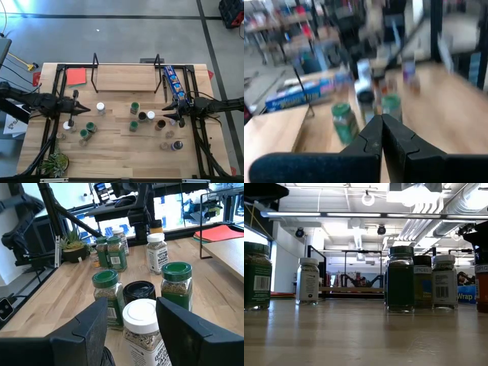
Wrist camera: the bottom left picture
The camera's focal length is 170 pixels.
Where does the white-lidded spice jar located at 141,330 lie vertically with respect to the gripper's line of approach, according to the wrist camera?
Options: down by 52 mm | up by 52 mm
down by 52 mm
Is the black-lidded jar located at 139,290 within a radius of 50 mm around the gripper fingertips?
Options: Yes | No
No
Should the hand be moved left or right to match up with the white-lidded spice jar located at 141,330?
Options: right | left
right
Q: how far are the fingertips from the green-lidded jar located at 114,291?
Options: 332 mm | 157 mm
157 mm
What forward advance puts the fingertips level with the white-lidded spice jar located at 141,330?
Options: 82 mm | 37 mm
37 mm
